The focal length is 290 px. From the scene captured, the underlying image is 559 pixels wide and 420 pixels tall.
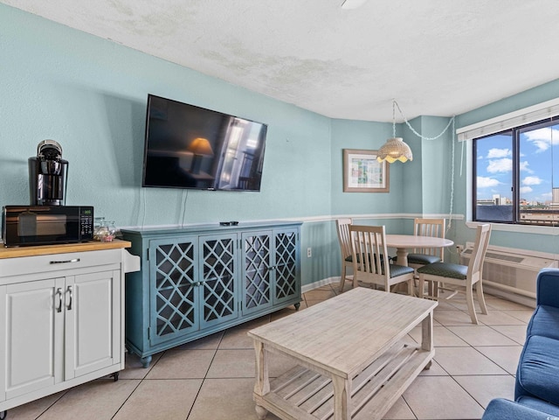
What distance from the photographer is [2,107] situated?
179cm

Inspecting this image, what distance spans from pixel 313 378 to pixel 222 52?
8.01ft

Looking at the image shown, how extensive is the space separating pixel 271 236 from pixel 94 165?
5.07 ft

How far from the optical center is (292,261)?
117 inches

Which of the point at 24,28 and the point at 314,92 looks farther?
the point at 314,92

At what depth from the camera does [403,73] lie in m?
2.76

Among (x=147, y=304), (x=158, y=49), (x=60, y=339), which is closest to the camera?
(x=60, y=339)

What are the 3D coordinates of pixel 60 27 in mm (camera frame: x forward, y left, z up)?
(1983, 1513, 1259)

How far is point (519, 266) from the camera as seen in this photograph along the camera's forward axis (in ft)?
10.2

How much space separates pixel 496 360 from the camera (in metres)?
2.00

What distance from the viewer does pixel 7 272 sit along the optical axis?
1.45 metres

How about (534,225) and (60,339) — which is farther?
(534,225)

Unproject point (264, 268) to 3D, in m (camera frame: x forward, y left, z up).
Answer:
(2.71, 0.14, -0.55)

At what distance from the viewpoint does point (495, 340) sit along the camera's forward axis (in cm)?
229

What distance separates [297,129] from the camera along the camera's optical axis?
142 inches

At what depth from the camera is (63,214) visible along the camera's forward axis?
1683 mm

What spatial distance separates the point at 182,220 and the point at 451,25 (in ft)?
8.43

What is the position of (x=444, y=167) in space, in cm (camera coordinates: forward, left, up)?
(418, -240, 62)

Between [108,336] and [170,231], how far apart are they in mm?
734

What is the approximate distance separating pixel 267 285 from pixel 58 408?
1.64 meters

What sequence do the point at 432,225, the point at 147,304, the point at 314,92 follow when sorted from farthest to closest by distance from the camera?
the point at 432,225
the point at 314,92
the point at 147,304

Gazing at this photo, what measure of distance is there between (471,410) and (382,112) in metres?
3.39

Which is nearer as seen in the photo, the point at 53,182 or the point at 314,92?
the point at 53,182
